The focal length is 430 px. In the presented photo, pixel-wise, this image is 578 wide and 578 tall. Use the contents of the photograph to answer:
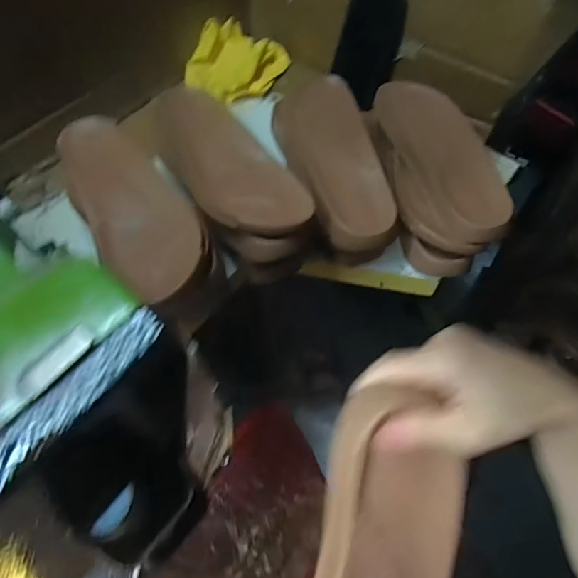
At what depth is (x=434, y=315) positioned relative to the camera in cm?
133.1

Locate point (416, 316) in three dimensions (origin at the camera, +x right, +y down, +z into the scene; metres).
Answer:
(0.398, 0.084, 1.344)

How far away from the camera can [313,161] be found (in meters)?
0.52

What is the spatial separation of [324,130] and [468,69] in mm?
234

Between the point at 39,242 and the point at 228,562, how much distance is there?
0.74 metres

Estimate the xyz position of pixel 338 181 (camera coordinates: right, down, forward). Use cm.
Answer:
(5.8, -12.6, 50.6)

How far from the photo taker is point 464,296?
1.31 meters

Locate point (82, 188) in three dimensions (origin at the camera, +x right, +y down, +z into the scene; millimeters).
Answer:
(-221, -107, 461)

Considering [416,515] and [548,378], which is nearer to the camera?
[548,378]

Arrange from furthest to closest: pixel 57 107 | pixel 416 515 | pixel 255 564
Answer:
1. pixel 255 564
2. pixel 57 107
3. pixel 416 515

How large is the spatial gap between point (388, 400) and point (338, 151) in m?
0.34

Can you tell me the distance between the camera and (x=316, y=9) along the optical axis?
0.69 metres

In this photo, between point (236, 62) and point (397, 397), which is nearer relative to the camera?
point (397, 397)

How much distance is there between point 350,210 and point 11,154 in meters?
0.46

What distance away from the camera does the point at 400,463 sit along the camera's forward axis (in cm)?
28.8

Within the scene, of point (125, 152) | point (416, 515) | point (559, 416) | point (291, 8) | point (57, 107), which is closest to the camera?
point (559, 416)

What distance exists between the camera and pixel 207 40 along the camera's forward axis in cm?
69.7

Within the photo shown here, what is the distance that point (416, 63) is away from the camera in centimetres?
62.3

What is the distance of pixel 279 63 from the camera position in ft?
2.41

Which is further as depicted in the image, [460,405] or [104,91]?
[104,91]

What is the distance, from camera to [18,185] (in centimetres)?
58.3

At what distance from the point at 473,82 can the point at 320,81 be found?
0.21 metres

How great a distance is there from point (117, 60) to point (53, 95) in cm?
10.7
